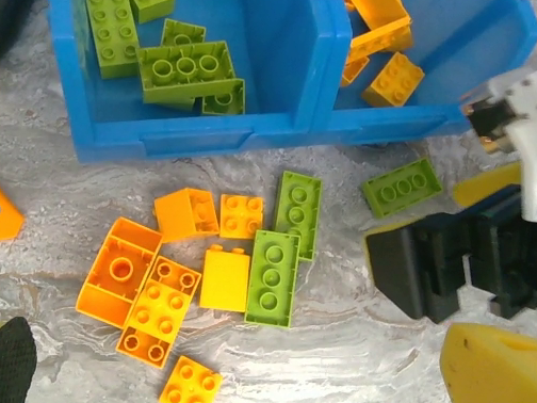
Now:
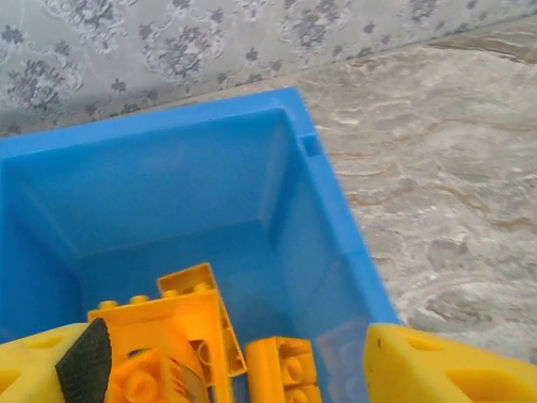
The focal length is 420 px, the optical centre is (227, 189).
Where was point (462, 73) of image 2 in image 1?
out of view
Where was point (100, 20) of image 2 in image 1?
out of view
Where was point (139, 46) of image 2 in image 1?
out of view
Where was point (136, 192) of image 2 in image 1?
out of view
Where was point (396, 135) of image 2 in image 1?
out of view
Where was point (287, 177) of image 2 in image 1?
out of view
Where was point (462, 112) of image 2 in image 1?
out of view
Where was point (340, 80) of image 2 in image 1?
out of view
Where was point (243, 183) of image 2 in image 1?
out of view
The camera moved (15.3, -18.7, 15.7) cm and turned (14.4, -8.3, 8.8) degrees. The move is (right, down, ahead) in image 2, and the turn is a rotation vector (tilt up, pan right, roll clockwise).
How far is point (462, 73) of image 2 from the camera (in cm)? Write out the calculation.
Same point in image 1: out of view, so can't triangulate
Depth by eye ≈ 37.4 cm
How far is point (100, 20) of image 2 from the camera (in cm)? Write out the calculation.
Same point in image 1: out of view, so can't triangulate
Depth by eye ≈ 28.7 cm
